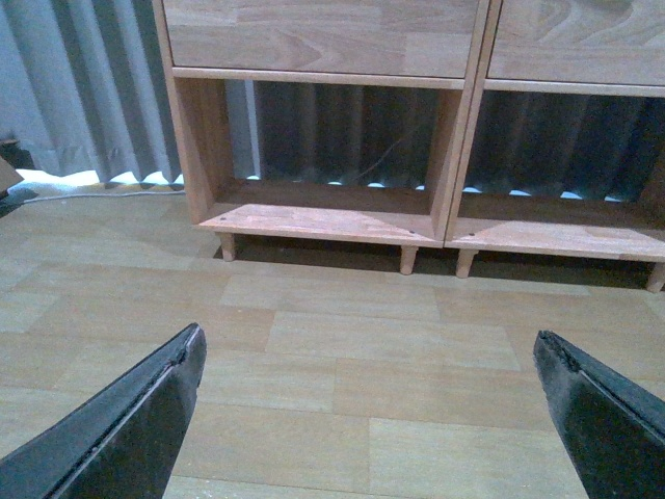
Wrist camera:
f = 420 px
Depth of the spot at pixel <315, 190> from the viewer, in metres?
approx. 1.196 metres
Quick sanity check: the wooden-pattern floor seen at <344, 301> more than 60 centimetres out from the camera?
yes
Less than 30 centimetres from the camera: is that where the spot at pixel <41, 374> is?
no
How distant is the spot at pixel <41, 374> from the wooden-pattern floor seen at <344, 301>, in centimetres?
approx. 61.6 centimetres
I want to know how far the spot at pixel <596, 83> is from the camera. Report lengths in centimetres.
approx. 75.4 centimetres
